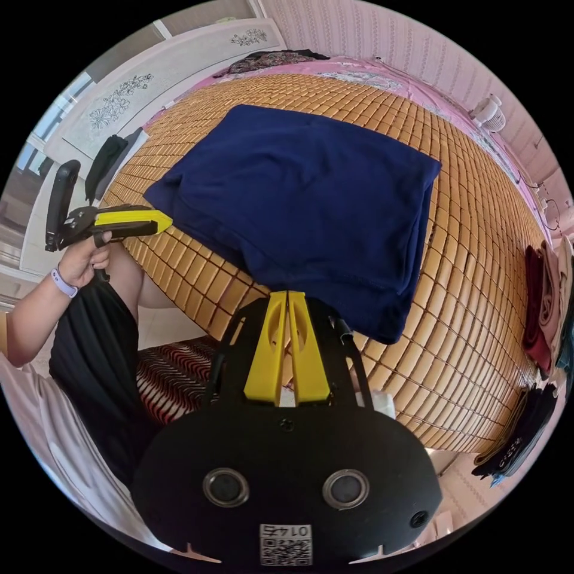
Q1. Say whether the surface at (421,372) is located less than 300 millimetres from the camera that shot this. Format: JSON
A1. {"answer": true}

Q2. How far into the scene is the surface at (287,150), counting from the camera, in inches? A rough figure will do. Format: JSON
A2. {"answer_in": 8}

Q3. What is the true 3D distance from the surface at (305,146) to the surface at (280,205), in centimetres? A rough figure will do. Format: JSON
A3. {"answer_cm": 12}

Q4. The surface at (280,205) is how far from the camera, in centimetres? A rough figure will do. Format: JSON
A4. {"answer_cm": 19}

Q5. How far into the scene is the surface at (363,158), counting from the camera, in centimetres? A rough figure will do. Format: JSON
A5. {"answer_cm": 18}

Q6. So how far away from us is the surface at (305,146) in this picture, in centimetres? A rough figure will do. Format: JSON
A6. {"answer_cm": 20}

